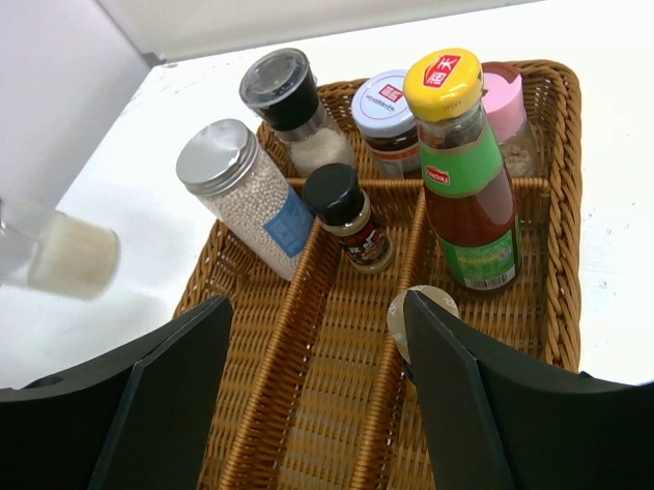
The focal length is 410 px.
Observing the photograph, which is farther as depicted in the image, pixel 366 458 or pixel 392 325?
pixel 366 458

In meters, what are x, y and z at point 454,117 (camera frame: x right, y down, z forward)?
(0.054, -0.054, 0.173)

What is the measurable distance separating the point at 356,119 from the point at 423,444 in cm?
24.2

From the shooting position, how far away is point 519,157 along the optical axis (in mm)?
296

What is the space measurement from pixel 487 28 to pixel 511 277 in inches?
13.18

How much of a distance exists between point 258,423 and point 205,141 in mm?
198

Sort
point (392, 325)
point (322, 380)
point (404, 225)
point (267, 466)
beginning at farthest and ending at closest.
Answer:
point (404, 225), point (322, 380), point (267, 466), point (392, 325)

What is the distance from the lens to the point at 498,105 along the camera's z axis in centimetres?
25.6

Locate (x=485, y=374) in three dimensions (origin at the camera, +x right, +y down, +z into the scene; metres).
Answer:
(0.029, 0.024, 0.075)

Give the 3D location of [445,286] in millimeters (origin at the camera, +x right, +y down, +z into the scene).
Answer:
(94, 33, 323)

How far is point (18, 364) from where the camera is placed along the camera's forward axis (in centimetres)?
48.4

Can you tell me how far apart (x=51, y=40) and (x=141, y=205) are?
1.225 ft

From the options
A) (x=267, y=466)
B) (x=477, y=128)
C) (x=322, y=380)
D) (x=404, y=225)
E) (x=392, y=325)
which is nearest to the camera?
(x=392, y=325)

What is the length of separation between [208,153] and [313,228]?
0.104m

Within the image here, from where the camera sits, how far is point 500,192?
0.216 meters

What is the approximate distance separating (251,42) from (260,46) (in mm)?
29

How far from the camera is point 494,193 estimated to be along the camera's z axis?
8.44 inches

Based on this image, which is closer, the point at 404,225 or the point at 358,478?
the point at 358,478

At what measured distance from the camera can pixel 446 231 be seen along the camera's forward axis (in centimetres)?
24.1

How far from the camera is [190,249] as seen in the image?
47.1 cm

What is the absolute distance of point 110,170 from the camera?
2.069ft

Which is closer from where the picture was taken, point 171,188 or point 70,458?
point 70,458

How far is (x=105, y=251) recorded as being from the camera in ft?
1.104
